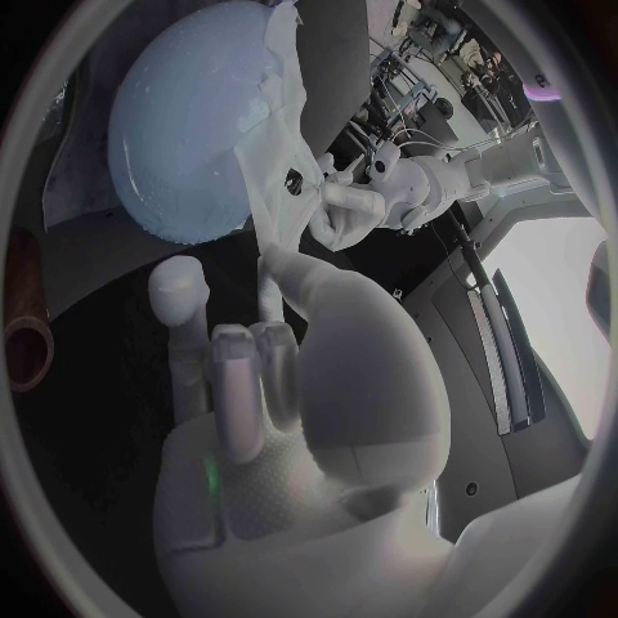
Operator: Report the depth value at the point at (x=252, y=316). [m] Return JSON.
Robot: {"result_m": 0.772}
